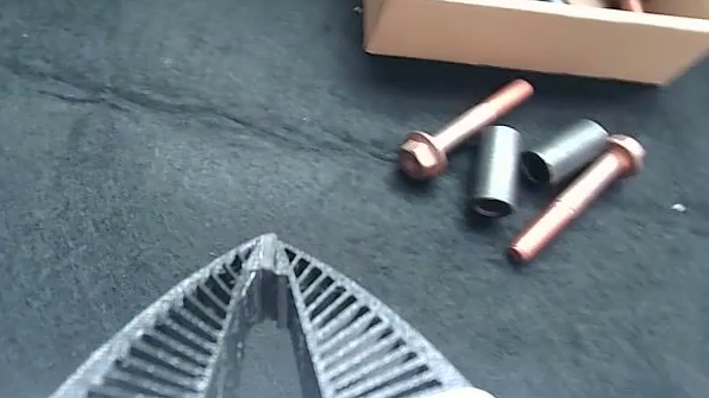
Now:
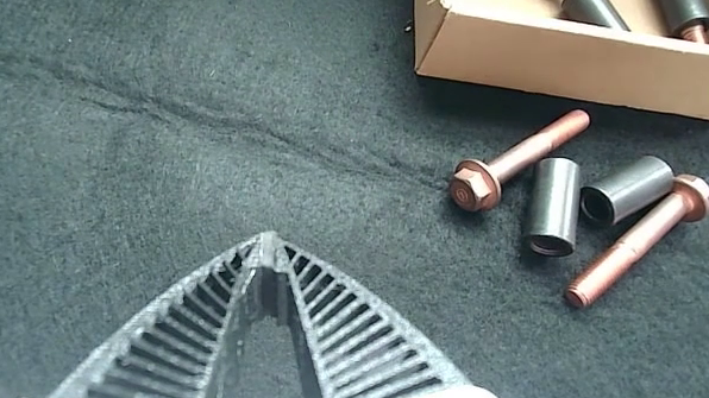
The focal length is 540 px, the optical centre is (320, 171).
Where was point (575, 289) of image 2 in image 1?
[515, 246]
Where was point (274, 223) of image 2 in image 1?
[233, 202]
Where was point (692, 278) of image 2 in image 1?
[629, 231]
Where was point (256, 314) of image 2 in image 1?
on the gripper
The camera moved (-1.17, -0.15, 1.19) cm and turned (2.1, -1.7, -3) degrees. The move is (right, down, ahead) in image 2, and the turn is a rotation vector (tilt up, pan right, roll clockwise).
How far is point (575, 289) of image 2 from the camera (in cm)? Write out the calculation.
Same point in image 1: (515, 246)
Lens distortion: small
Corrected for the turn = (515, 246) rotated by (-2.1, 1.7, 3) degrees = (530, 278)
Disparity in x = 530 - 575 = -45 px
Pixels from centre = 530 - 320 = 210 px
Depth = (focal length × move right - pixels from centre × move ahead) / disparity = (540 × (-1.17) - 210 × 1.19) / (-45) = (-631.8 - 249.9) / (-45) = -881.7 / (-45) = 19.6 cm
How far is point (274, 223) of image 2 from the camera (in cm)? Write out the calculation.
Same point in image 1: (233, 202)
Lens distortion: small
Corrected for the turn = (233, 202) rotated by (-2.1, 1.7, 3) degrees = (247, 218)
Disparity in x = 247 - 274 = -27 px
Pixels from centre = 247 - 320 = -73 px
Depth = (focal length × move right - pixels from centre × move ahead) / disparity = (540 × (-1.17) - (-73) × 1.19) / (-27) = (-631.8 - (-86.87)) / (-27) = -544.93 / (-27) = 20.2 cm
